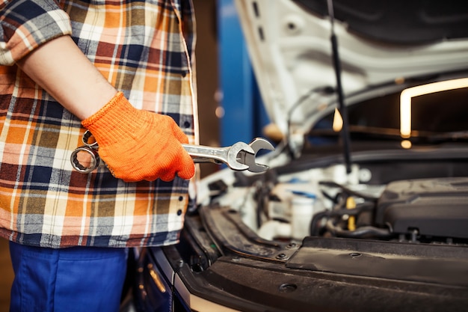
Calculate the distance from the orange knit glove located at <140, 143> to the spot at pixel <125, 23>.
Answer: 18.7 cm
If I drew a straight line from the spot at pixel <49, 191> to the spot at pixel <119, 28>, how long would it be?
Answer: 23.1 cm
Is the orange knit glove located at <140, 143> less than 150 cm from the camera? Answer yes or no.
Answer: yes
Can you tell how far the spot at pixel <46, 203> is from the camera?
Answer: 75.5 cm
